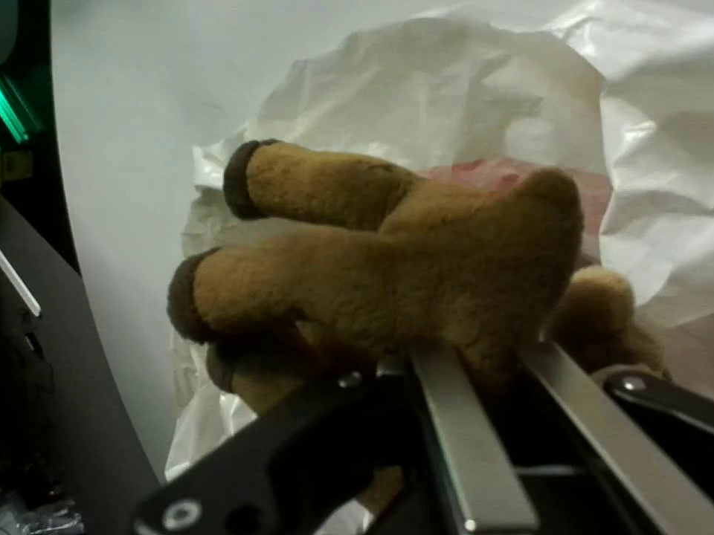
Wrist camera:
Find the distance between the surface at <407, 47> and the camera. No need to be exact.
about 0.23 metres
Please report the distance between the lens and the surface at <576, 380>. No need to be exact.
about 0.11 metres
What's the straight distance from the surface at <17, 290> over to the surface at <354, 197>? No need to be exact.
about 3.26 metres
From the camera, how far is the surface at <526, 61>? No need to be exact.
about 0.20 metres
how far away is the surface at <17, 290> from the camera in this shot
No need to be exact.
about 2.86 metres
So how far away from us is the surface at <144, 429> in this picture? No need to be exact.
about 0.47 metres
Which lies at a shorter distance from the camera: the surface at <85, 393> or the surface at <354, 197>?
the surface at <354, 197>
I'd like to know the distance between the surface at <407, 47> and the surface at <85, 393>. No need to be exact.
about 3.03 metres
